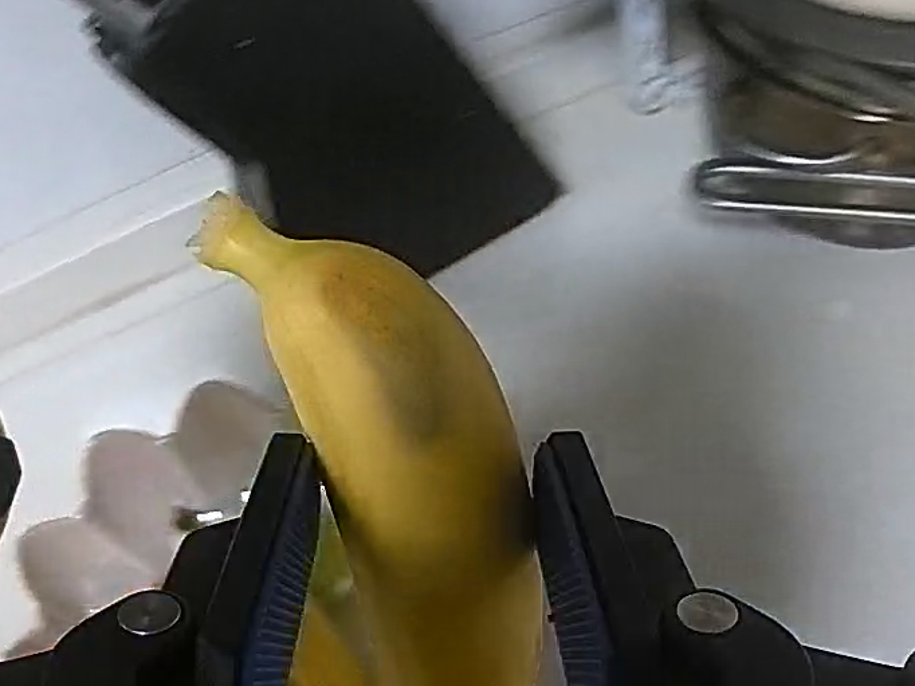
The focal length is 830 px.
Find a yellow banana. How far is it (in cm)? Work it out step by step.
Pixel: (400, 408)
Opposite edges: (328, 487), (507, 409)
Apparent size = √((507 − 328)² + (487 − 409)²) = 195 px
True size ≈ 2.8 cm
Distance from the camera = focal length × true size / apparent size = 830 × 2.8 / 195 = 11.9 cm
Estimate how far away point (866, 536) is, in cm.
29.5
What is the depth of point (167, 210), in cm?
47.9
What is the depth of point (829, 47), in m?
0.325
